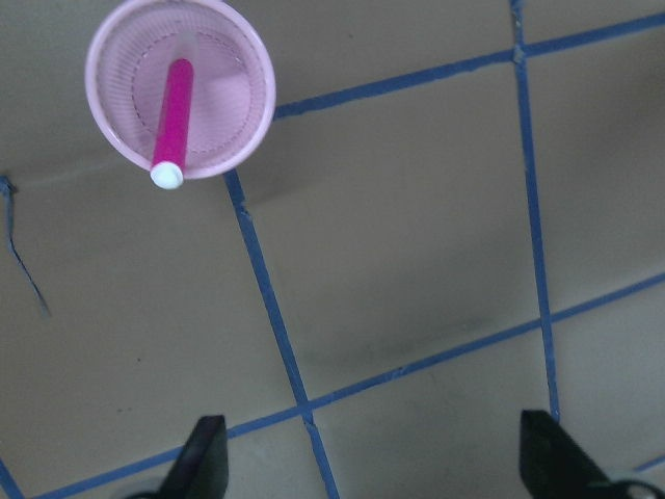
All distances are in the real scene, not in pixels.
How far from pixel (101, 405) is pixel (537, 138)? 0.415 m
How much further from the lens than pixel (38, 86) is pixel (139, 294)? 0.053 m
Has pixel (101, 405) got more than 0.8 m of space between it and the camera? nope
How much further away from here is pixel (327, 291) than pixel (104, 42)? 0.171 m
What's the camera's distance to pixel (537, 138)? 0.403 m
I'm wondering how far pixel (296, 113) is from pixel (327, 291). 0.143 m
